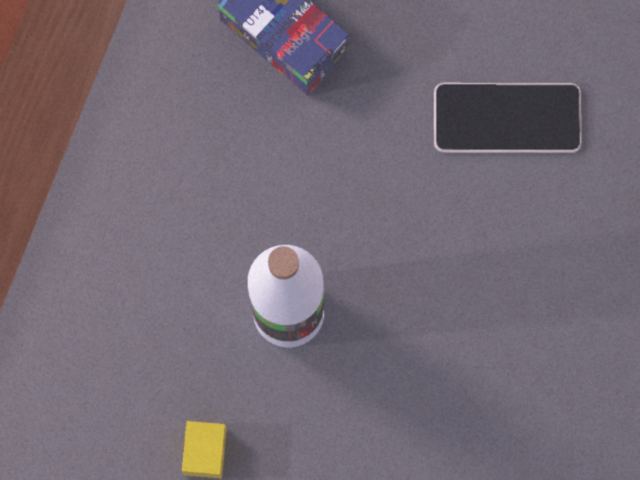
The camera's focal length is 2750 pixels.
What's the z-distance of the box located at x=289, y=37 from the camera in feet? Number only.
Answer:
9.6
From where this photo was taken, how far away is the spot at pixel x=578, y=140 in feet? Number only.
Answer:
9.7
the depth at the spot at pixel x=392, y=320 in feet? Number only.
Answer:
9.6
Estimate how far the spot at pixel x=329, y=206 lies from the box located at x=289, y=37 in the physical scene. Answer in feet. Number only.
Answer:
0.6
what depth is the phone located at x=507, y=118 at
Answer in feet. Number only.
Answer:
9.8
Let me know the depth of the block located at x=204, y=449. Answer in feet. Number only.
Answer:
9.4
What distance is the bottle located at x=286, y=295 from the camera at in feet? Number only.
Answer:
8.9
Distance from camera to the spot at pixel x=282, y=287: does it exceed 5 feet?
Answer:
Yes.
